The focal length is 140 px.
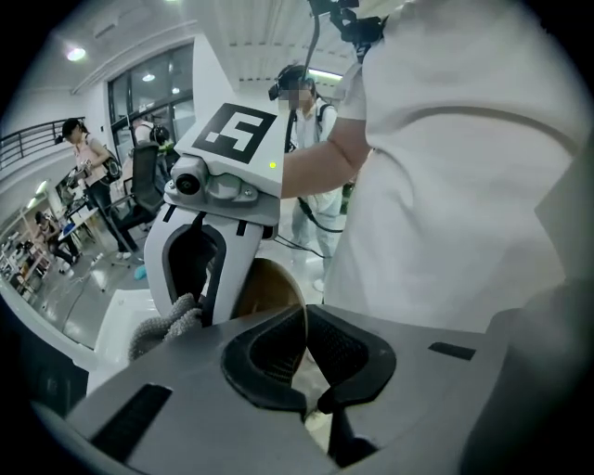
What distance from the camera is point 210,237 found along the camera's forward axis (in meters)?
0.11

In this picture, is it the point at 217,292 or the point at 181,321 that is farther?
the point at 217,292

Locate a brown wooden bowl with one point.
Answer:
[264, 290]

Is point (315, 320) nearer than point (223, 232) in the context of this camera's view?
Yes

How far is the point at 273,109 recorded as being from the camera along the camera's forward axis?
0.344ft

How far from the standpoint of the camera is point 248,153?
0.10 metres

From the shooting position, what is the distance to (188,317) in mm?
79

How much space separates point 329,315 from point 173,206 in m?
0.16

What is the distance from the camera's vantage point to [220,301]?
0.328 feet

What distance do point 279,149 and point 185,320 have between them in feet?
0.50

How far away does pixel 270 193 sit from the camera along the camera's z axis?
12.4 cm

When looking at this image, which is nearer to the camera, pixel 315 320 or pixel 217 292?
pixel 315 320

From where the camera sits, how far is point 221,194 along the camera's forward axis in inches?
4.22

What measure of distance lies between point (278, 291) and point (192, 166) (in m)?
0.13

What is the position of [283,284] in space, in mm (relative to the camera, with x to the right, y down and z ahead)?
(-14, 40, 112)

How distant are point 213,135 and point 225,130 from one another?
11 millimetres

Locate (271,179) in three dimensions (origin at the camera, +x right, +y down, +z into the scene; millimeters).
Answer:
(-23, -45, 106)

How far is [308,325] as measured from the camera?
8.1cm
